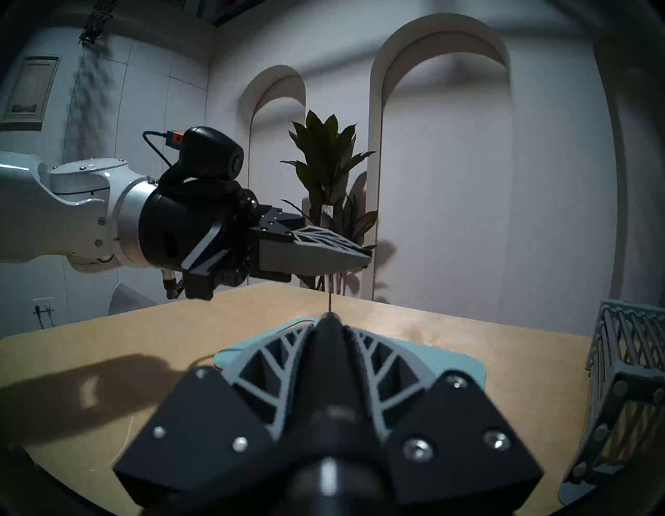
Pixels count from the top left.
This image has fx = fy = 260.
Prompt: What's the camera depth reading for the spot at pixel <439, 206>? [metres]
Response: 1.495

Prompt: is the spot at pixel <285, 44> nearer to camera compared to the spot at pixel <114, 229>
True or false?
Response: False.

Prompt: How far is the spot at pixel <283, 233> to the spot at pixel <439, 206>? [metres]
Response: 1.522

